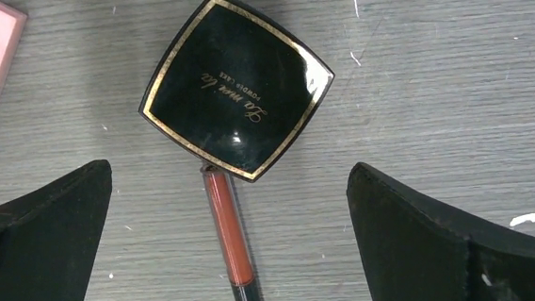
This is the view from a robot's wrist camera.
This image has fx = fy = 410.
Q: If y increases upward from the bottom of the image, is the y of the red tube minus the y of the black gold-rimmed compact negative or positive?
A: negative
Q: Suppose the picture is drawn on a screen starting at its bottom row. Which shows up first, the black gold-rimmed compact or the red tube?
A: the red tube
